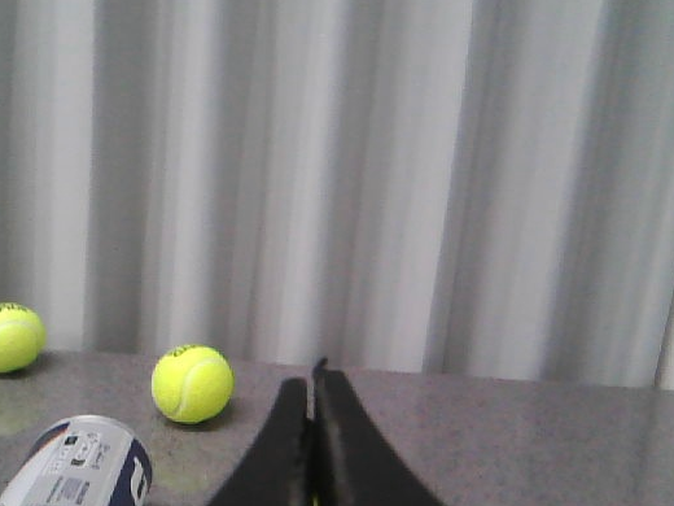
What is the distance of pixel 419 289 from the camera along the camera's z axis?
2.370 feet

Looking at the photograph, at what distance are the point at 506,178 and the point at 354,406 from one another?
65.8 cm

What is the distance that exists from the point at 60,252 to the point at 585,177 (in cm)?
57.8

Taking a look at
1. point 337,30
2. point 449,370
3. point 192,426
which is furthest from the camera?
point 449,370

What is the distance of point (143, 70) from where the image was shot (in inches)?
26.40

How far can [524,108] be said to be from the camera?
0.706 metres

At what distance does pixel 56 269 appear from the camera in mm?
678

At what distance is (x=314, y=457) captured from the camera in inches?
3.47

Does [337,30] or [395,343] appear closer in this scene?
[337,30]

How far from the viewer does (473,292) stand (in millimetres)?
743

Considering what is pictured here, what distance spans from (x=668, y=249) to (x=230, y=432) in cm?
52.8

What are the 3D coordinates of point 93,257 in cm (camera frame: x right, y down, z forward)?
(-26.2, 0.5, 67.9)

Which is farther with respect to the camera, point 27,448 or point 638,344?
point 638,344

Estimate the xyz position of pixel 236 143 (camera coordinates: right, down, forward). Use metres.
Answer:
(-0.109, -0.119, 0.688)

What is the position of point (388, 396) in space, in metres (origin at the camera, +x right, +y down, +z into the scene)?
(0.052, 0.146, 0.657)

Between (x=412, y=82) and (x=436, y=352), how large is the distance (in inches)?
12.00

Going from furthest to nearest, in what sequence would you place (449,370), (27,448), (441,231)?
(449,370) > (441,231) > (27,448)

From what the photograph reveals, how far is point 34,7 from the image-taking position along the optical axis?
0.639 m

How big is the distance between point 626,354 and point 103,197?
0.620 metres

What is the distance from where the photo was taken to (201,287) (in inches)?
27.56

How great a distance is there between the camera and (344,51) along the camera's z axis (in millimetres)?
664

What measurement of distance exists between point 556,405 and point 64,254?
54.3 centimetres

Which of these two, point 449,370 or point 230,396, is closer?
point 230,396
